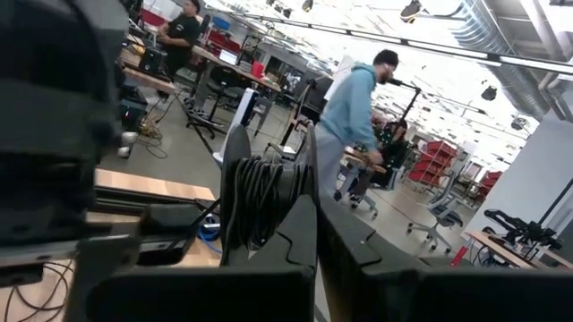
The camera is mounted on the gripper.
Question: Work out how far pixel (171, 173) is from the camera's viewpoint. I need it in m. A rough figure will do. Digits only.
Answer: 2.7

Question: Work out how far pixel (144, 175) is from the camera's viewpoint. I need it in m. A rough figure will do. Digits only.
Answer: 2.4

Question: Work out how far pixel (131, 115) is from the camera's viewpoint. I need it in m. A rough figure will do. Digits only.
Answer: 2.4

